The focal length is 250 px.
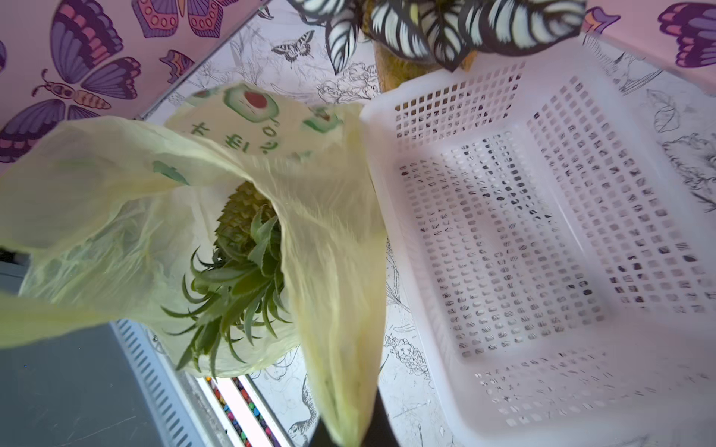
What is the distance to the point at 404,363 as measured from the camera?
0.322m

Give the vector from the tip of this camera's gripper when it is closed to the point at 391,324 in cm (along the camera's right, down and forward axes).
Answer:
(5.3, 8.0, 24.2)

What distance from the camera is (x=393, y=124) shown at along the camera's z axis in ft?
1.071

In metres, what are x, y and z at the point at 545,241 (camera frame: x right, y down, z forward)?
(0.254, 0.027, 0.329)

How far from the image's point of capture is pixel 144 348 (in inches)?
15.02

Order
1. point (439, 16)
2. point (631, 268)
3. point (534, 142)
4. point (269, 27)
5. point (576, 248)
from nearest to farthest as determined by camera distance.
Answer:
1. point (439, 16)
2. point (631, 268)
3. point (576, 248)
4. point (534, 142)
5. point (269, 27)

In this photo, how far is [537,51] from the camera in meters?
0.198

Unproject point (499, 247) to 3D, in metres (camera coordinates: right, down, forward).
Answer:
(0.198, 0.036, 0.337)

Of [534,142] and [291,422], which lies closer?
[291,422]

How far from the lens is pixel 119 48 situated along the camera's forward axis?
18.88 inches

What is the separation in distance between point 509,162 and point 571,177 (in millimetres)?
74

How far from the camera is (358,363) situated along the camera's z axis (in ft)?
0.269

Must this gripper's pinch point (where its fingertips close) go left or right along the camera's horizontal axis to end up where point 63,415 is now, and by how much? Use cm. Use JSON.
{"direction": "left", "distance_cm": 42.8}

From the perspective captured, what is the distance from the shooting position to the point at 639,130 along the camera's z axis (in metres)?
0.251

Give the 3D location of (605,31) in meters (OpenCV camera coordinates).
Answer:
(0.415, -0.285, 0.409)

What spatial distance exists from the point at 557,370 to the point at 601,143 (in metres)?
0.241

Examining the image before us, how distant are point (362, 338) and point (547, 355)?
32.8 cm

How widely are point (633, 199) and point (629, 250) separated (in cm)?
5.6

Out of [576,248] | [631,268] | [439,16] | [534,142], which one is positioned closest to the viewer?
[439,16]

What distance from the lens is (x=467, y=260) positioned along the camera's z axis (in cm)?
33.8

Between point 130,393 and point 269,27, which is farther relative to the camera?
point 269,27

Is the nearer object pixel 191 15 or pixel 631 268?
pixel 631 268

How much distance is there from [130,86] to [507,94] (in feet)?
2.328

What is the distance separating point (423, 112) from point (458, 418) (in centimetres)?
31.0

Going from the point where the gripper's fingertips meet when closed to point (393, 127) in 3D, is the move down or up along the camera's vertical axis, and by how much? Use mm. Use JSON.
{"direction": "up", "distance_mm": 163}

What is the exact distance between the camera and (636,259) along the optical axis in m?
0.281

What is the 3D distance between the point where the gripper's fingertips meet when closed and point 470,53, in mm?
244
